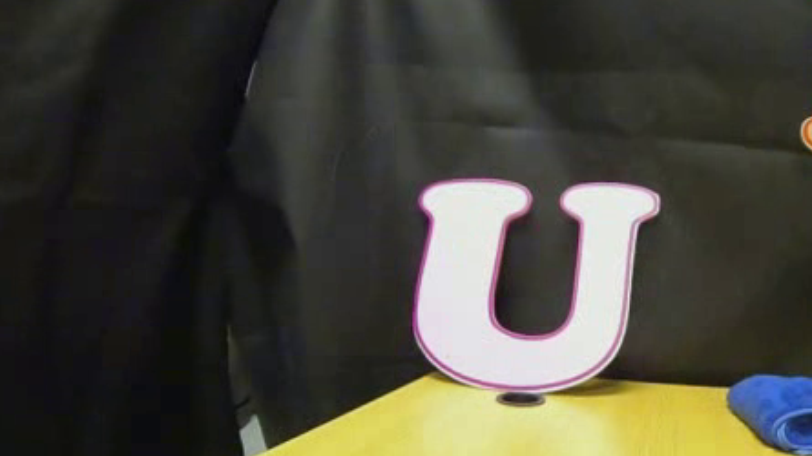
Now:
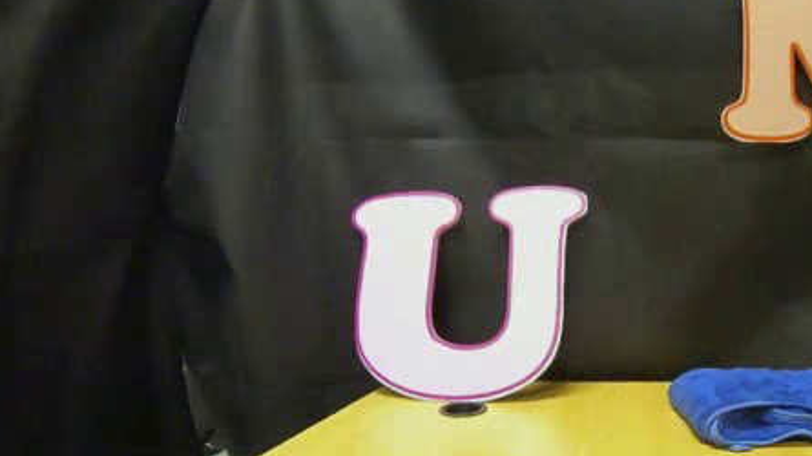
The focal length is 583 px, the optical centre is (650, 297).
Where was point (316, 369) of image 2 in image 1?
[370, 348]
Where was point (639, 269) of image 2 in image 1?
[706, 272]
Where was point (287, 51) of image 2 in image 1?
[366, 30]
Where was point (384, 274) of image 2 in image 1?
[448, 259]
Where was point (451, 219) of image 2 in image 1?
[521, 209]
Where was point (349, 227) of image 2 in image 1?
[416, 209]
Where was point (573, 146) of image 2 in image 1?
[649, 146]
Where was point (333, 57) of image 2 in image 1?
[412, 39]
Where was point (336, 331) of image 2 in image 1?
[394, 311]
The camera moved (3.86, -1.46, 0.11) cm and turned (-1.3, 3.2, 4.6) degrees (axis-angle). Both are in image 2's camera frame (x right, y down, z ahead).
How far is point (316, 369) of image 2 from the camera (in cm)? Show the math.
In image 1: (370, 348)
Lens distortion: too large to triangulate
Estimated depth ≈ 64.9 cm
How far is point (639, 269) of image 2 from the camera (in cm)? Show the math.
In image 1: (706, 272)
Lens distortion: small
Without the rotation = (706, 272) rotated by (1.3, -3.2, -4.6) degrees = (671, 256)
Parallax in x = 671 − 639 = 32 px
Pixels from centre = 671 − 650 = 21 px
Depth = (focal length × move right − pixels from centre × move ahead) / parallax = (583 × 3.86 − 21 × 0.11) / 32 = (2250.38 − 2.31) / 32 = 2248.07 / 32 = 70.3 cm
